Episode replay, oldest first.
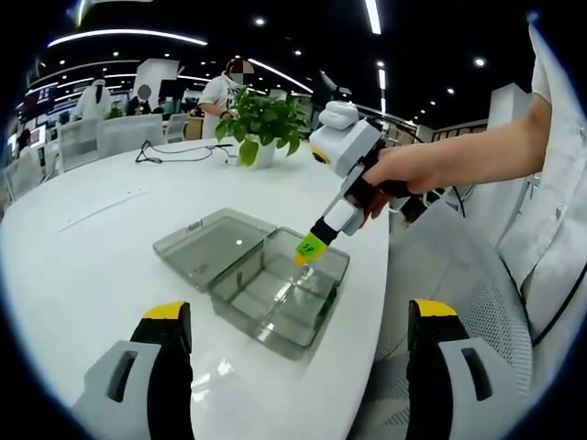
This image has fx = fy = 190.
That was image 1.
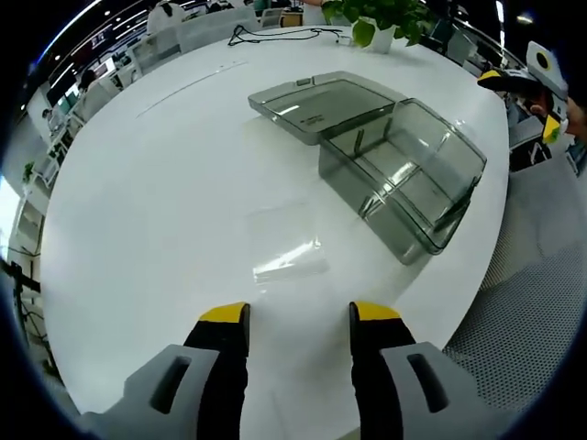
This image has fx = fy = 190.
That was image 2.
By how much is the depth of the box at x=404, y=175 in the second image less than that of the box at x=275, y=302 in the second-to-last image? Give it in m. 0.054 metres
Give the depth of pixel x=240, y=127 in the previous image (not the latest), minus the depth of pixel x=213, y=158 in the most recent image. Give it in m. 0.410 metres
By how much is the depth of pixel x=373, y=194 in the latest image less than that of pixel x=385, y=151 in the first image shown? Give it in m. 0.081 metres
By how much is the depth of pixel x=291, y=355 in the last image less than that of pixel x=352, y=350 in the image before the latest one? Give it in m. 0.073 metres
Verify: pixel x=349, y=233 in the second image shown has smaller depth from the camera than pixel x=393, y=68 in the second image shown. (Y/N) Y
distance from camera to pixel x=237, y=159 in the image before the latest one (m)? 0.743 metres
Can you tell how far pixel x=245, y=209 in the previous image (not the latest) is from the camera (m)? 0.415 metres
